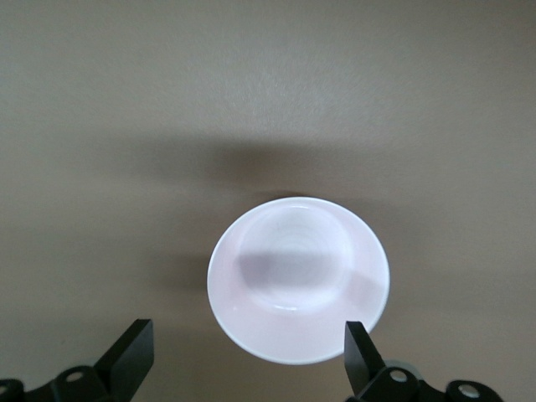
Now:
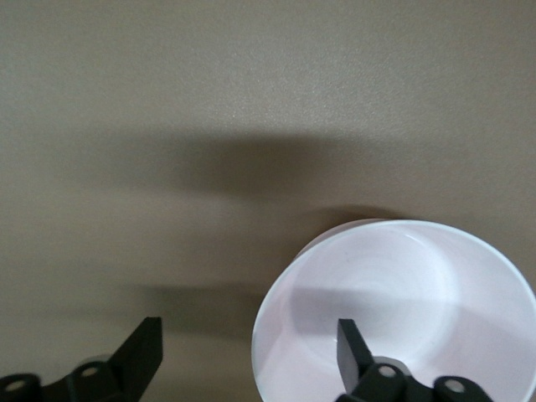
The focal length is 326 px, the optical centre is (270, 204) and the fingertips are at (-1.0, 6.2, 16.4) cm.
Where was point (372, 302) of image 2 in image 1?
[296, 259]
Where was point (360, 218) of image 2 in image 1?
[287, 198]
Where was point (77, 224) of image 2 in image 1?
[86, 204]
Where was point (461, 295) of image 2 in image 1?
[354, 252]
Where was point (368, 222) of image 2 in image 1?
[288, 200]
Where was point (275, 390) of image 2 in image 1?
[231, 323]
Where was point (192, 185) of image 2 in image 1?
[169, 176]
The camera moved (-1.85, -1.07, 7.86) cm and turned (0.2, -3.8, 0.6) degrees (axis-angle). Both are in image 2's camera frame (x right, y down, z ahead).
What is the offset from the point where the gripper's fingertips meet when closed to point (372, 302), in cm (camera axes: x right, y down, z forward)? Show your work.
In image 1: (296, 259)
Lens distortion: small
With the camera's turn undone = (296, 259) rotated by (-0.2, 3.8, -0.6) degrees = (319, 260)
Parallax in x = 319 - 372 = -53 px
Pixels from centre = 319 - 270 = 49 px
Depth = (focal length * move right - pixels from centre * move ahead) / parallax = (326 * (-1.85) - 49 * 7.86) / (-53) = (-603.1 - 385.14) / (-53) = -988.24 / (-53) = 18.6 cm
Right of the camera = (x - centre x) * depth / focal length = (372 - 270) * 18.6 / 326 = 5.8 cm
Down from the camera = (y - centre y) * depth / focal length = (302 - 204) * 18.6 / 326 = 5.6 cm
Offset = (right, down, depth) - fingertips = (5.8, 5.6, 18.6) - (-1.0, 6.2, 16.4) = (6.8, -0.6, 2.2) cm
If I closed now, would that point be between the fingertips? no
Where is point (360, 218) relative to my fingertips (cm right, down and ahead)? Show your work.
In image 1: (287, 198)
Lens distortion: small
With the camera's turn undone = (287, 198) rotated by (-0.2, 3.8, -0.6) degrees = (309, 199)
Parallax in x = 309 - 360 = -51 px
Pixels from centre = 309 - 270 = 39 px
Depth = (focal length * move right - pixels from centre * move ahead) / parallax = (326 * (-1.85) - 39 * 7.86) / (-51) = (-603.1 - 306.54) / (-51) = -909.64 / (-51) = 17.8 cm
Right of the camera = (x - centre x) * depth / focal length = (360 - 270) * 17.8 / 326 = 4.9 cm
Down from the camera = (y - centre y) * depth / focal length = (218 - 204) * 17.8 / 326 = 0.8 cm
Offset = (right, down, depth) - fingertips = (4.9, 0.8, 17.8) - (-1.0, 6.2, 16.4) = (5.9, -5.4, 1.4) cm
If I closed now, would that point be between the fingertips? no
